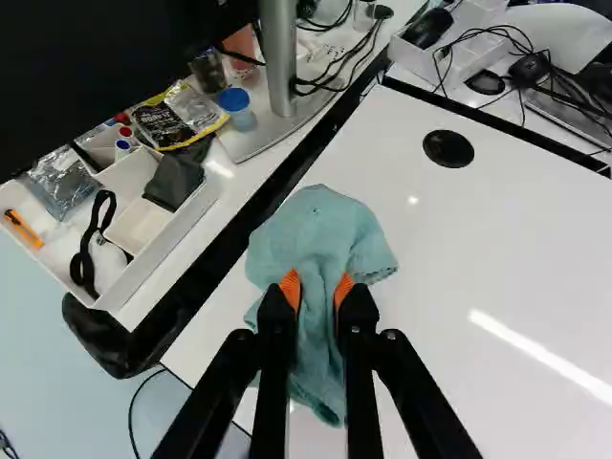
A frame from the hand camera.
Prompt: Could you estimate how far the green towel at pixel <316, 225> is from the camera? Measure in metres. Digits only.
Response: 0.143

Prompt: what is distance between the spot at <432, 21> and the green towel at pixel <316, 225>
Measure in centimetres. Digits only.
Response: 56.7

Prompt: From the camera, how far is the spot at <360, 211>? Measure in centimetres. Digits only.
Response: 15.2

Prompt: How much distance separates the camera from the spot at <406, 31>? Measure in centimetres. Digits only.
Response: 45.4

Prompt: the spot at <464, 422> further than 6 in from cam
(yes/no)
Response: yes

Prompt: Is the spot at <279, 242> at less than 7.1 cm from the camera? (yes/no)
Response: no

